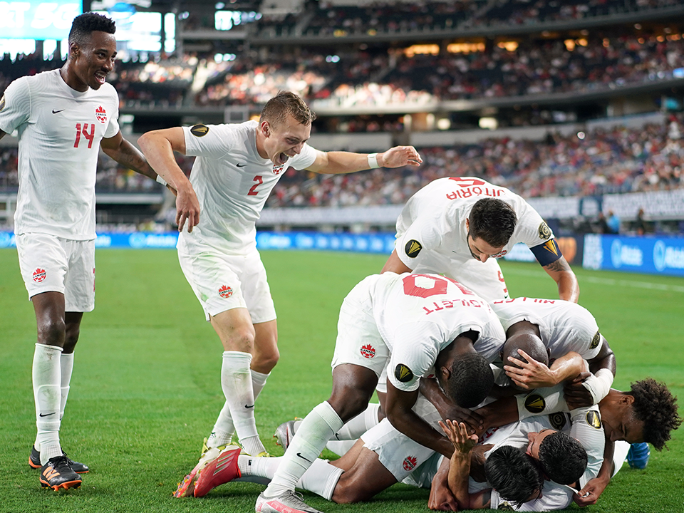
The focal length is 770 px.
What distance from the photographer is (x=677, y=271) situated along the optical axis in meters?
20.6

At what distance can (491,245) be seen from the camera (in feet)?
14.2

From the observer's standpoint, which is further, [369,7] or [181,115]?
[369,7]

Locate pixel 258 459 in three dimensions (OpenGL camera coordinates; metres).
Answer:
(-0.47, -1.15, -4.38)

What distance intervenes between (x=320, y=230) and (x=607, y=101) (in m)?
21.2

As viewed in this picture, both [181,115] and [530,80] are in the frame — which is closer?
[181,115]

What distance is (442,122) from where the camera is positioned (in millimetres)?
58868

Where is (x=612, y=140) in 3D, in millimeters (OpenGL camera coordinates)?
(14939, 6398, -42455)

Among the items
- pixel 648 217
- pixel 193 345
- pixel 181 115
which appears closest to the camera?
pixel 193 345

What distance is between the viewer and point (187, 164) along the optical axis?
45196mm

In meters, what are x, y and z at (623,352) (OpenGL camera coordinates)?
(3.51, -1.20, -9.61)

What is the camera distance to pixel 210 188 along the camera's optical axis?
5.28 meters

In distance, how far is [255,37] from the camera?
2355 inches

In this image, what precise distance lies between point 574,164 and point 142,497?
3974 cm

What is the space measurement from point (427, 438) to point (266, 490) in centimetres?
89

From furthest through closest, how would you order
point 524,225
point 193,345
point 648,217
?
point 648,217 → point 193,345 → point 524,225

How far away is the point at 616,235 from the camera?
77.1ft

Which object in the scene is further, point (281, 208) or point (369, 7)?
point (369, 7)

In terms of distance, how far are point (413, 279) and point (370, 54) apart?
196 ft

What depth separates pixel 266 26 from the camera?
60.8 metres

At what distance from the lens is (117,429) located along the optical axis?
5896mm

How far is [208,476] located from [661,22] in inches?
2026

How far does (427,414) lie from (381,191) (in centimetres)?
4234
